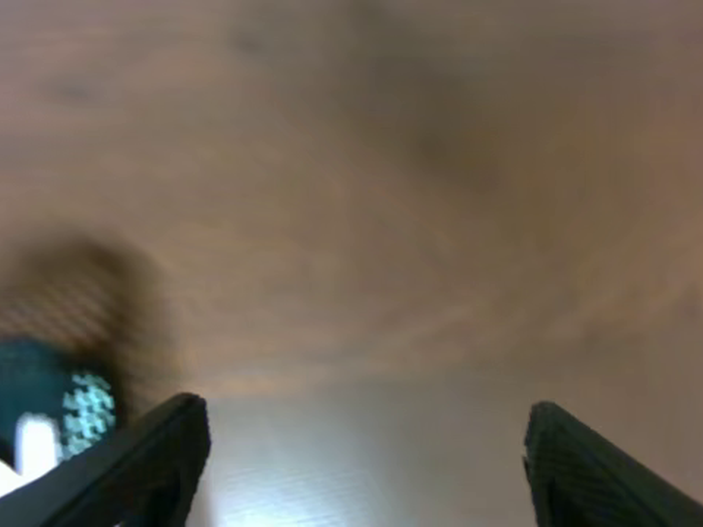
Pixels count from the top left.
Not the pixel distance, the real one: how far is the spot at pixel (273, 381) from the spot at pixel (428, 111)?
8.6in.

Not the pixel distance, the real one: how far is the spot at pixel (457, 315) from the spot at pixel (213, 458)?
7.4in.

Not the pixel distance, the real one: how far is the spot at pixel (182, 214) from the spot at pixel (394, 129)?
6.4in.

